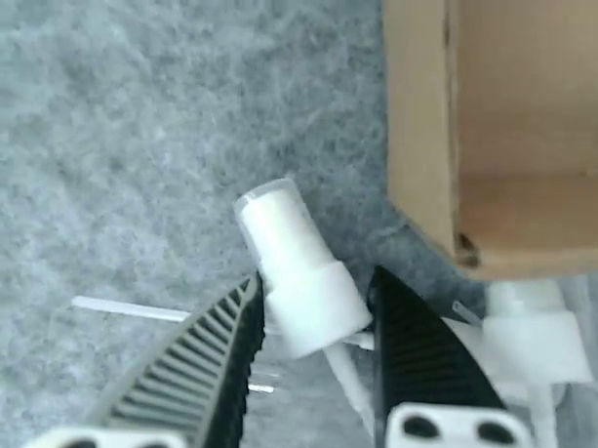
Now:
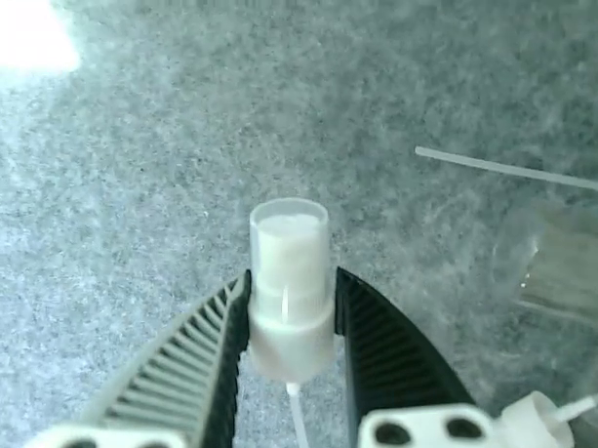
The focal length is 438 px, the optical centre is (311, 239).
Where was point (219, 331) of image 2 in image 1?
on the gripper
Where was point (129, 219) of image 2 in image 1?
out of view
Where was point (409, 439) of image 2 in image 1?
on the gripper
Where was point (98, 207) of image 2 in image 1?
out of view
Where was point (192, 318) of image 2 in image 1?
on the gripper
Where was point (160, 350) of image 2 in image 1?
on the gripper
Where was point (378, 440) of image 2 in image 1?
on the gripper
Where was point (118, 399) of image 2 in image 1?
on the gripper
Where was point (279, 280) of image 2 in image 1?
moved
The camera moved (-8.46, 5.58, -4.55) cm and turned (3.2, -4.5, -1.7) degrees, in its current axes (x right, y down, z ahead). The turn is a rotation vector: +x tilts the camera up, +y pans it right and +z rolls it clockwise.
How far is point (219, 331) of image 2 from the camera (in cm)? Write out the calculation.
Match in image 1: it moves with the camera, so can't triangulate
Depth ≈ 10.6 cm
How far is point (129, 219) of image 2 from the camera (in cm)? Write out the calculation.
Match in image 1: out of view, so can't triangulate
Depth ≈ 18.9 cm
